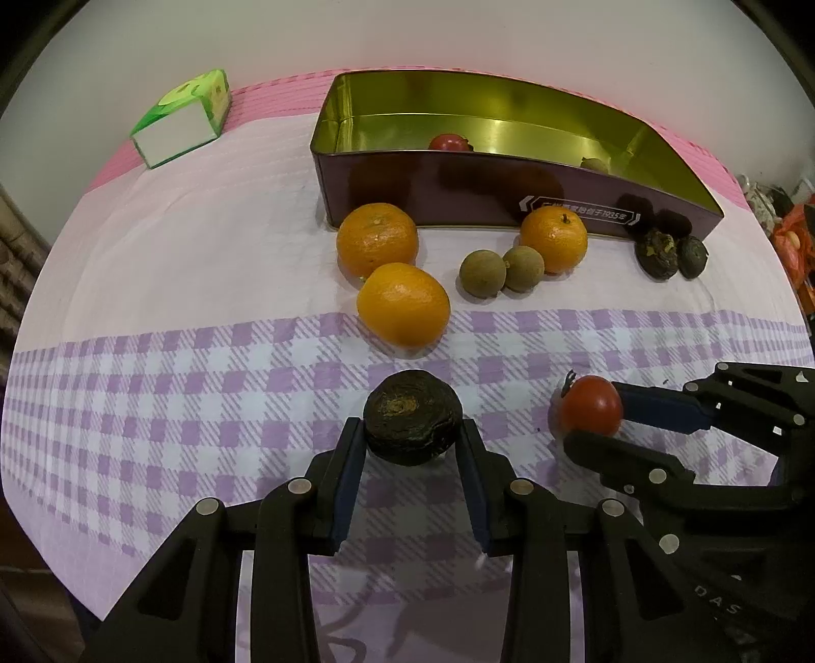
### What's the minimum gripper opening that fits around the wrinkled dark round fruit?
Roughly 36 mm.

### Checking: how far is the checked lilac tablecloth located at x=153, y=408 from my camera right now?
Roughly 129 mm.

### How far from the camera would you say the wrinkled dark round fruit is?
Roughly 108 mm.

